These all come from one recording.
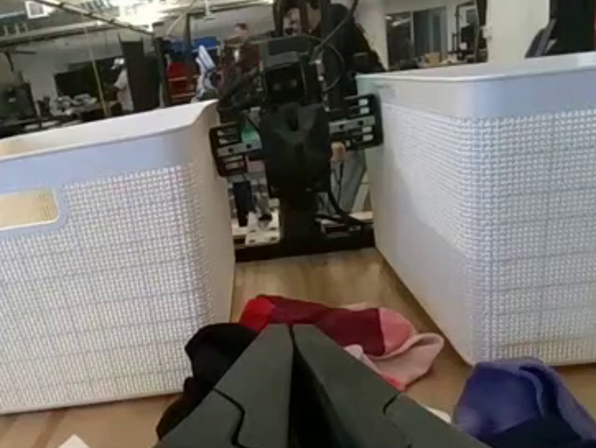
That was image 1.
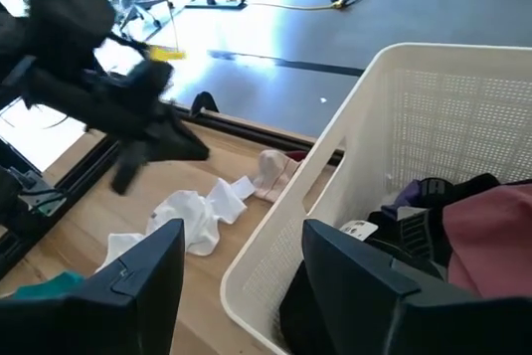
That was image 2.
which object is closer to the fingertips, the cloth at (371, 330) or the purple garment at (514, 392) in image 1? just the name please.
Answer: the purple garment
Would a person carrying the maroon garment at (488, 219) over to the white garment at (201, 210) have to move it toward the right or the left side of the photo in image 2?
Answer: left
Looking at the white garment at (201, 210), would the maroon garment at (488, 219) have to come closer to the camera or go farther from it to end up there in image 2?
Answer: farther
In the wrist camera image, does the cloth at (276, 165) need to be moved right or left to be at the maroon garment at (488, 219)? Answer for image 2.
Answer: right
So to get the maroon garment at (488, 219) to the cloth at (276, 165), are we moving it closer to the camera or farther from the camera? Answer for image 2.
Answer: farther
